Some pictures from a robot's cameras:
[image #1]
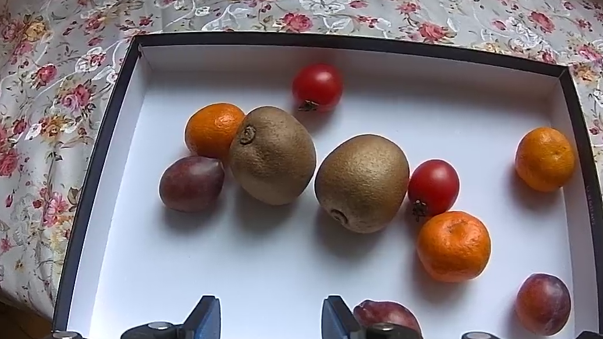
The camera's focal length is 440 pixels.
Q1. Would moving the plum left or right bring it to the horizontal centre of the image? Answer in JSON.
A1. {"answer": "right"}

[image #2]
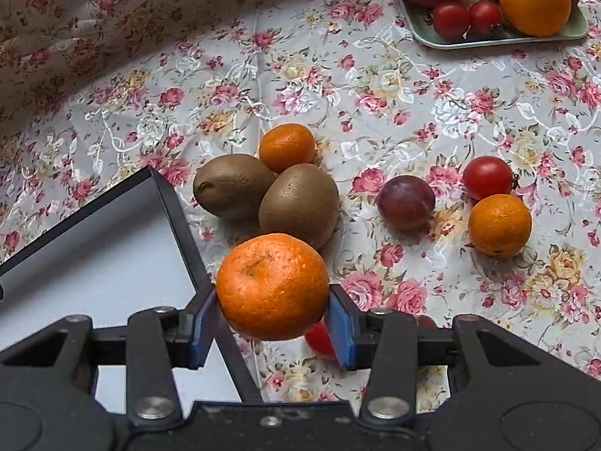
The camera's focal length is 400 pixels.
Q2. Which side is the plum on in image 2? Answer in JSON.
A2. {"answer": "right"}

